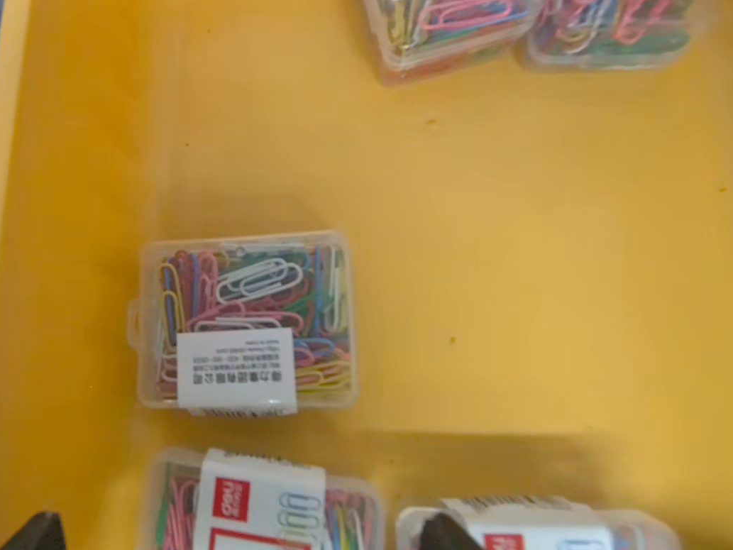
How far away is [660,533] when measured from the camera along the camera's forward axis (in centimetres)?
15.3

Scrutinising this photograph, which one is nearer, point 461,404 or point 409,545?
point 409,545

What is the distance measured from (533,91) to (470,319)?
3.24 inches

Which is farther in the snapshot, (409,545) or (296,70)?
(296,70)

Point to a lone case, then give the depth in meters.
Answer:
(247, 323), 0.144 meters

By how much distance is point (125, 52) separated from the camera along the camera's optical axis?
15.4cm

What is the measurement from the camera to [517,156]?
188 mm

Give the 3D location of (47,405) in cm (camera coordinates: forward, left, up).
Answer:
(10.9, 8.2, -3.2)

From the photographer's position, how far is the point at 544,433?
17.3cm

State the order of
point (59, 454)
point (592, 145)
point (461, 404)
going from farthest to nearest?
point (592, 145), point (461, 404), point (59, 454)

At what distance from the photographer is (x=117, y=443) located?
0.464 ft

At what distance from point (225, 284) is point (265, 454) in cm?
5.7

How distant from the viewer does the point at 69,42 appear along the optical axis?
120 mm

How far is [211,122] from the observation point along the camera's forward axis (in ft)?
0.565

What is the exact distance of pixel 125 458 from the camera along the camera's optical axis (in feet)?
0.476

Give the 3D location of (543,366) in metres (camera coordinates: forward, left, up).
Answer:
(0.177, -0.054, -0.028)

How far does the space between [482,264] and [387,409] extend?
57 millimetres

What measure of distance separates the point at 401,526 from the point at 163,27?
185 mm
